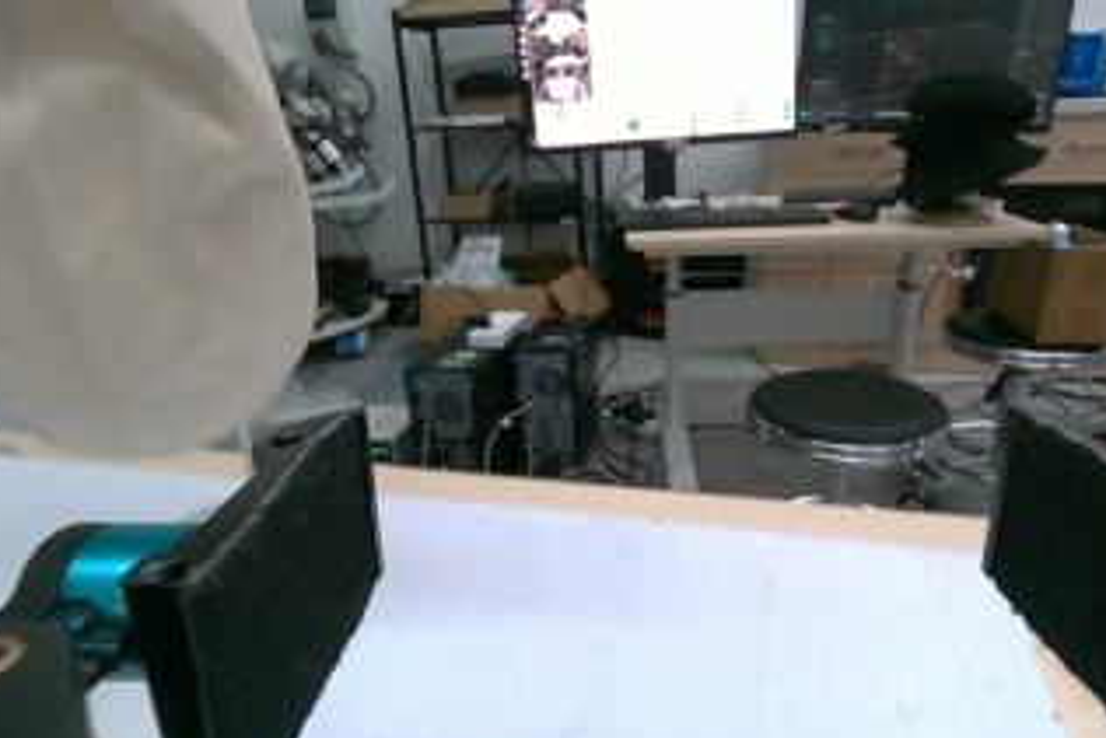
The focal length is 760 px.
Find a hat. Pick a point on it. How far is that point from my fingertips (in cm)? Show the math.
Where the fingertips would meet: pixel (662, 463), depth ≈ 11.2 cm
Hat: pixel (971, 106), depth ≈ 138.9 cm
Ahead = object depth - fingertip depth = 138.9 - 11.2 = 127.7 cm
Right of the fingertips ≈ 66.9 cm
Down from the fingertips ≈ -58.0 cm
Total distance = √(ahead² + right² + down²) = √(127.7² + 66.9² + (-58.0)²) = 155.4 cm
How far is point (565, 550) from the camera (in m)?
0.46
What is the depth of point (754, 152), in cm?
281.7
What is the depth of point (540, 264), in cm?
294.7
